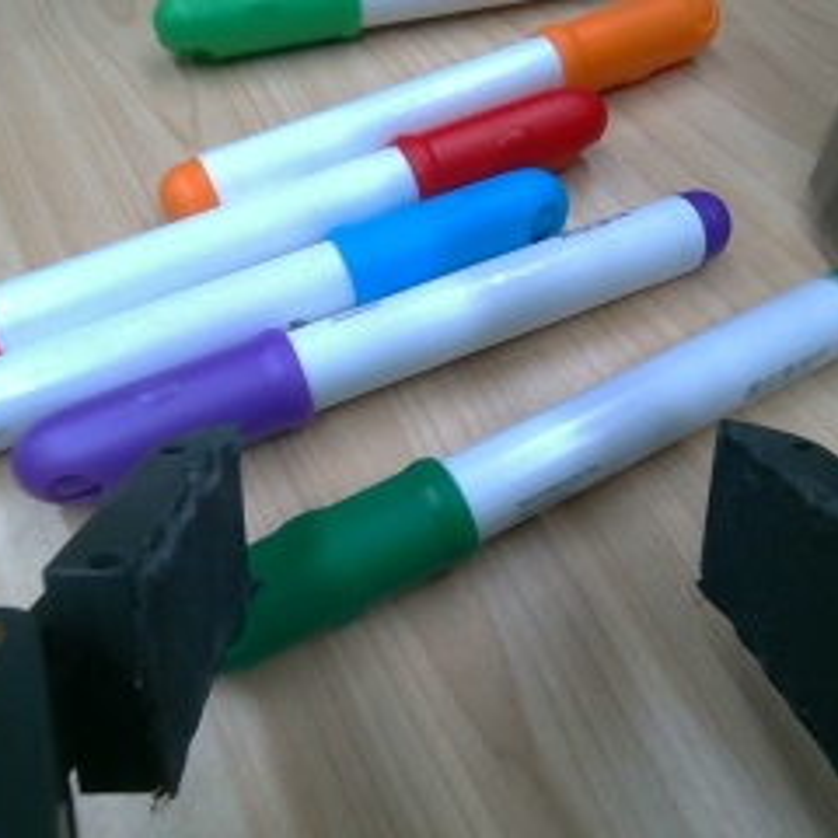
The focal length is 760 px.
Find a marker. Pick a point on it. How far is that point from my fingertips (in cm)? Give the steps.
Where the fingertips would meet: pixel (470, 463), depth ≈ 11.2 cm
Marker: pixel (256, 389), depth ≈ 12.2 cm
Ahead = object depth - fingertip depth = 12.2 - 11.2 = 1.0 cm
Right of the fingertips ≈ -3.4 cm
Down from the fingertips ≈ -1.1 cm
Total distance = √(ahead² + right² + down²) = √(1.0² + (-3.4)² + (-1.1)²) = 3.7 cm
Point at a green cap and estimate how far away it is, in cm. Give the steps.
Position in the image: (368, 546)
Opposite edges: (311, 510), (359, 611)
Size in pixels = √((359 - 311)² + (611 - 510)²) = 112 px
Real size ≈ 1.6 cm
Distance = focal length × real size / size in pixels = 760 × 1.6 / 112 = 10.9 cm
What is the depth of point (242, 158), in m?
0.146
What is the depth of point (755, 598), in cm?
8.6
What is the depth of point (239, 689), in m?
0.115
